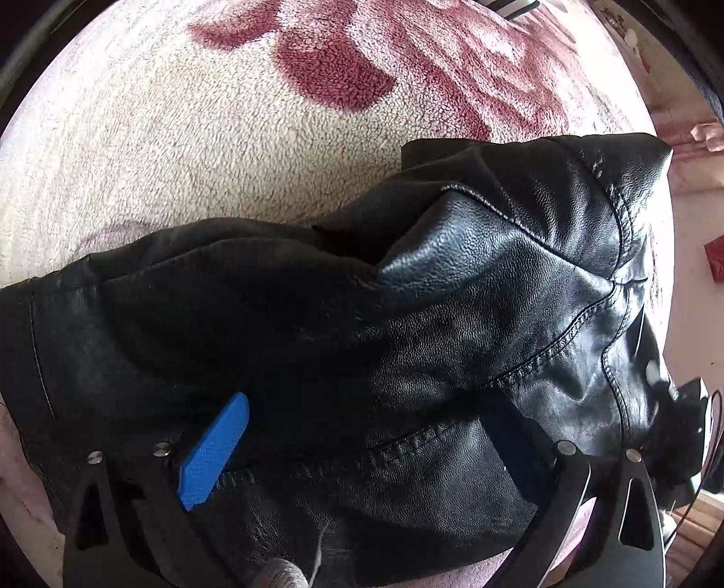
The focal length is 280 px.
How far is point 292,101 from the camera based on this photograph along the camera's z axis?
179 millimetres

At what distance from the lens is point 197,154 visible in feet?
0.543

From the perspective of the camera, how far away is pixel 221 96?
6.33 inches

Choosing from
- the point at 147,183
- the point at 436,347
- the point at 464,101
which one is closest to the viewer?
the point at 436,347

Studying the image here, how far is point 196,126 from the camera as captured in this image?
0.160 metres

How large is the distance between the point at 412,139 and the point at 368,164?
52mm

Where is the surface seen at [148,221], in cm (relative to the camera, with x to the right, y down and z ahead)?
(-17.2, -6.7, 16.4)

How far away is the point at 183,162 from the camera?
0.536 ft

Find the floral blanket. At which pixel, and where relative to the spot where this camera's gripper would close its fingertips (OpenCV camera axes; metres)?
(181, 136), offset (-0.150, -0.174, 0.027)

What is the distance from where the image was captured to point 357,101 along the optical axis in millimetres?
194

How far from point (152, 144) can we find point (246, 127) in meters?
0.088

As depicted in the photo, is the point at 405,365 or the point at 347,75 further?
the point at 347,75

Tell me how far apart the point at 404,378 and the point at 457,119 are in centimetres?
25.7

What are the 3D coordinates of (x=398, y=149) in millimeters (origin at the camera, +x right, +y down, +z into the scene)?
(29, -134, 210)

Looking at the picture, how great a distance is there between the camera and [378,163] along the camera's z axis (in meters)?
0.207

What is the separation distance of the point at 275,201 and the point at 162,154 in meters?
0.114

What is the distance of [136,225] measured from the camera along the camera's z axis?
16.1 cm
